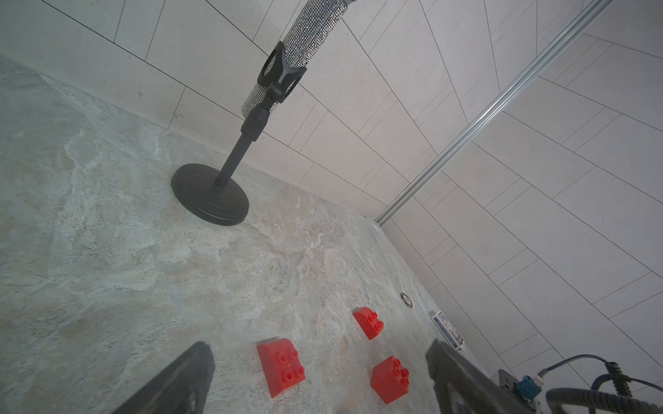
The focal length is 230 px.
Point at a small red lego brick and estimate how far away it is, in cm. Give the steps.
Position in the image: (279, 357)
Endpoints: (264, 371), (299, 361)
Size in the image = √((299 − 264)² + (371 − 361)²) = 36 px
Real size ≈ 3.4 cm
Distance = focal length × real size ÷ size in the image = 230 × 3.4 ÷ 36 = 21.7 cm
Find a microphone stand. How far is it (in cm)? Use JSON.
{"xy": [205, 190], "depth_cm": 31.6}
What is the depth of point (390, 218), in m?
0.910
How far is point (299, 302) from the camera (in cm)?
31.6
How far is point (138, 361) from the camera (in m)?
0.166
